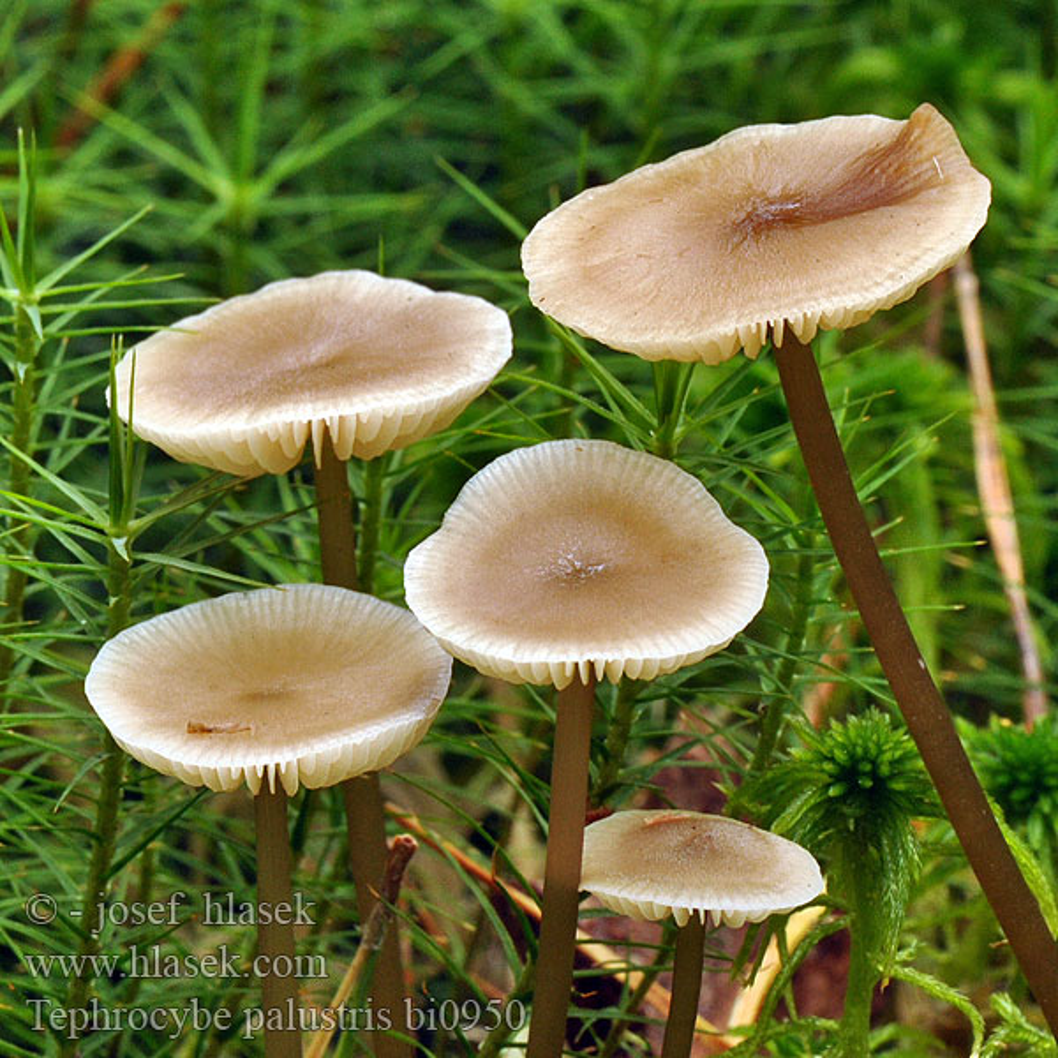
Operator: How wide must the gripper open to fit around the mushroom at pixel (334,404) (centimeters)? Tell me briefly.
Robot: About 1.9 cm, judging by the image.
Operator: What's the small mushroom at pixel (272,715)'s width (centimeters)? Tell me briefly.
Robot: Looks like 1.8 cm.
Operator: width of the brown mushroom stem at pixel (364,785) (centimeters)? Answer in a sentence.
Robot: It measures about 0.2 cm.
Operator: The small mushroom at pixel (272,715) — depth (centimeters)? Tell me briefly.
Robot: Depth: 10.3 cm.
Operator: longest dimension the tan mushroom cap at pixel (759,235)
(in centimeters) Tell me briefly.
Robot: Roughly 2.4 cm.
